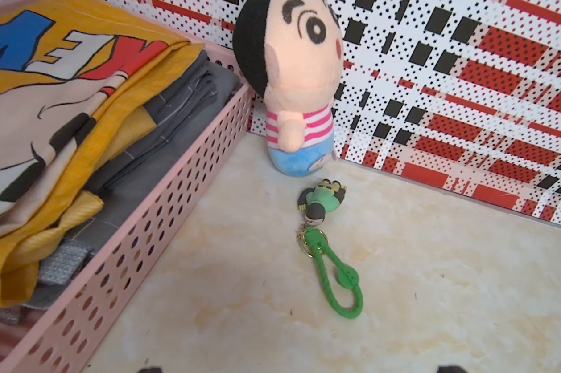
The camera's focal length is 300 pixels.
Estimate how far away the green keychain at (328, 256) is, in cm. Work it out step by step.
Real span: about 12.9 cm
Endpoints: (317, 185), (337, 313)
Span in the image = sqrt((337 - 317)^2 + (313 - 185)^2) = 130 px
Distance = focal length * real span / span in the image = 300 * 12.9 / 130 = 29.8 cm
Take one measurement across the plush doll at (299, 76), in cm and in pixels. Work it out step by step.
Real span: about 8.5 cm
Endpoints: (256, 92), (342, 62)
Span in the image = sqrt((342 - 256)^2 + (92 - 62)^2) = 91 px
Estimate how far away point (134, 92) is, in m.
0.24
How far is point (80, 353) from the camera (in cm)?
19.0
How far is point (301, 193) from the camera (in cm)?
34.8
